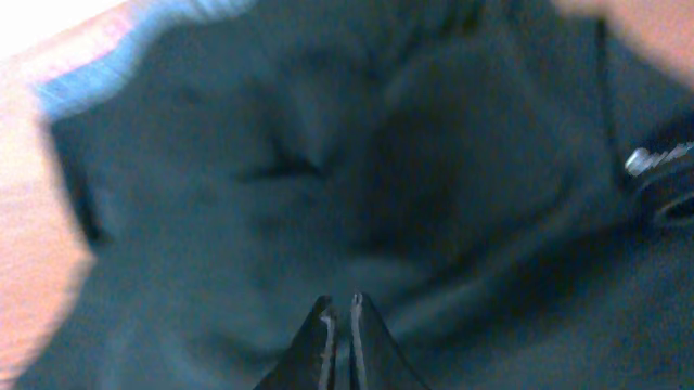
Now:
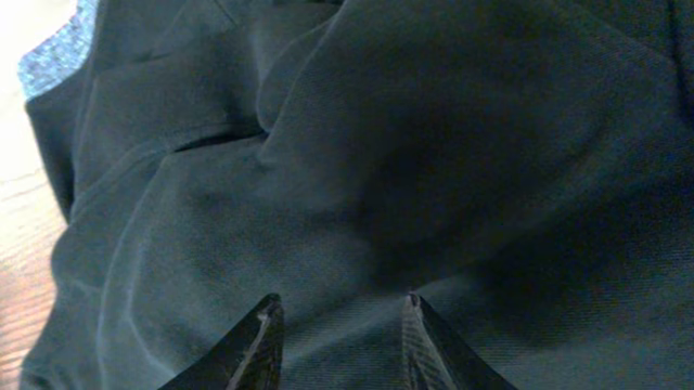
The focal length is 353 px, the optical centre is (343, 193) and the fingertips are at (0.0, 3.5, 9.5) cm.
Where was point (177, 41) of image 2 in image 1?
[224, 86]
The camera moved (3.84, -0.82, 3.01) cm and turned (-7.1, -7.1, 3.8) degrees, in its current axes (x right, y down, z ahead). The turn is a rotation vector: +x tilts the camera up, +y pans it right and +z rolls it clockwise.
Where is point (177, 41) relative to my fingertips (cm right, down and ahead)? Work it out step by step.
Same point in image 1: (224, 86)
Lens distortion: small
With the camera's turn undone = (224, 86) rotated by (7.1, 7.1, -3.8) degrees = (259, 48)
Parallax in x = 259 - 177 = 82 px
Pixels from centre = 259 - 343 = -84 px
Depth = (focal length × move right - pixels from centre × move ahead) / parallax = (353 × 3.84 - (-84) × 3.01) / 82 = (1355.52 - (-252.84)) / 82 = 1608.36 / 82 = 19.6 cm
Right of the camera = (x - centre x) × depth / focal length = (177 - 343) × 19.6 / 353 = -9.2 cm
Down from the camera = (y - centre y) × depth / focal length = (41 - 193) × 19.6 / 353 = -8.4 cm
From the fingertips = (right, down, depth) - fingertips = (-9.2, -8.4, 19.6) - (0.0, 3.5, 9.5) = (-9.2, -11.9, 10.1) cm
Is that point where the fingertips would close? no
